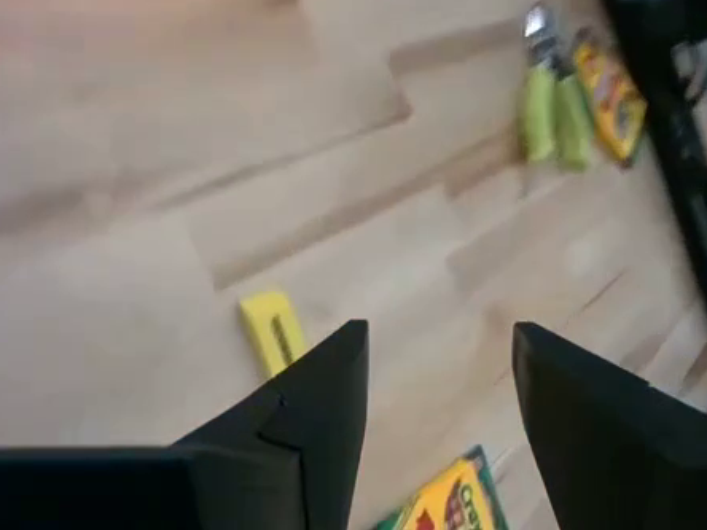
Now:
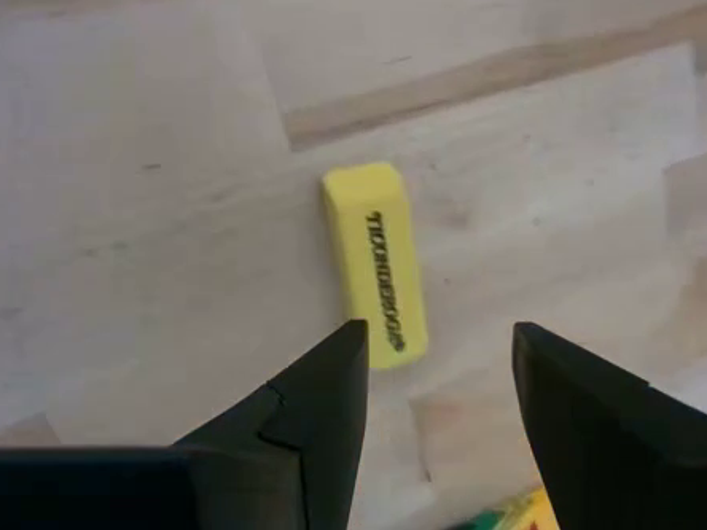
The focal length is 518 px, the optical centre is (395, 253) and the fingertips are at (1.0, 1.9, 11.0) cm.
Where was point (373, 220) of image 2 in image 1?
[275, 320]
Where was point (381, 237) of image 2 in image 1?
[281, 330]
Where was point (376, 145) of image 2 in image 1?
[268, 278]
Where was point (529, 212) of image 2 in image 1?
[368, 299]
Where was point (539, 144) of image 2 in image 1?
[364, 258]
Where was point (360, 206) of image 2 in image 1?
[266, 313]
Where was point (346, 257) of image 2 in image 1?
[262, 347]
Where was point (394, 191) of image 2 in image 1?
[283, 301]
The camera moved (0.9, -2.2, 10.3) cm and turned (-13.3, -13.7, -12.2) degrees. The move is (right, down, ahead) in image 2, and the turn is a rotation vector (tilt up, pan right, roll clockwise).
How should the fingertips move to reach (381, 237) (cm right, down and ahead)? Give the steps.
In image 1: (281, 330)
Lens distortion: small
Without the rotation = (281, 330) rotated by (13.3, 13.7, 12.2) degrees = (406, 197)
Shift in y = 197 - 237 = -40 px
Pixels from centre = 197 - 253 = -56 px
Depth = (focal length * move down - pixels from centre * move ahead) / shift = (518 * (-2.2) - (-56) * 10.3) / (-40) = (-1139.6 - (-576.8)) / (-40) = -562.8 / (-40) = 14.1 cm
Right of the camera = (x - centre x) * depth / focal length = (381 - 395) * 14.1 / 518 = -0.4 cm
Down from the camera = (y - centre y) * depth / focal length = (237 - 253) * 14.1 / 518 = -0.4 cm
From the fingertips = (right, down, depth) - fingertips = (-0.4, -0.4, 14.1) - (1.0, 1.9, 11.0) = (-1.4, -2.3, 3.1) cm
Would the fingertips close on that exact spot? no
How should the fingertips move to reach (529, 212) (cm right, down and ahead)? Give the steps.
In image 1: (368, 299)
Lens distortion: small
Without the rotation = (368, 299) rotated by (13.3, 13.7, 12.2) degrees = (497, 185)
Shift in x = 497 - 529 = -32 px
Pixels from centre = 497 - 395 = 102 px
Depth = (focal length * move right - pixels from centre * move ahead) / shift = (518 * 0.9 - 102 * 10.3) / (-32) = (466.2 - 1050.6) / (-32) = -584.4 / (-32) = 18.3 cm
Right of the camera = (x - centre x) * depth / focal length = (529 - 395) * 18.3 / 518 = 4.7 cm
Down from the camera = (y - centre y) * depth / focal length = (212 - 253) * 18.3 / 518 = -1.4 cm
From the fingertips = (right, down, depth) - fingertips = (4.7, -1.4, 18.3) - (1.0, 1.9, 11.0) = (3.7, -3.3, 7.3) cm
Would the fingertips close on that exact spot? no
